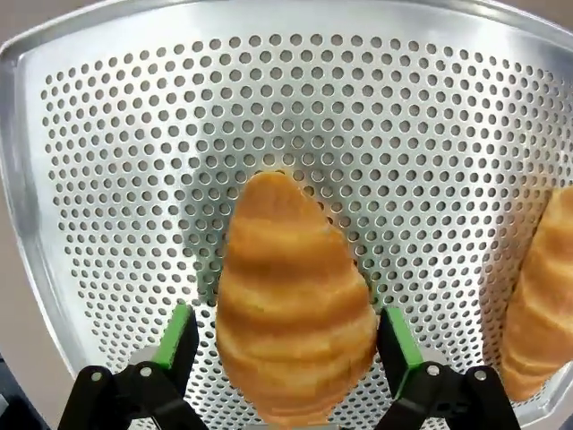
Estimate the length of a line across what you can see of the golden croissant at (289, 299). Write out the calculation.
Real size ~ 5.9 cm
Edge pixels: (219, 294), (370, 306)
Apparent size = sqrt((370 - 219)**2 + (306 - 294)**2) = 151 px
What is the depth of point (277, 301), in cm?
10.9
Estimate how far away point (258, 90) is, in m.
0.121
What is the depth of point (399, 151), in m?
0.129
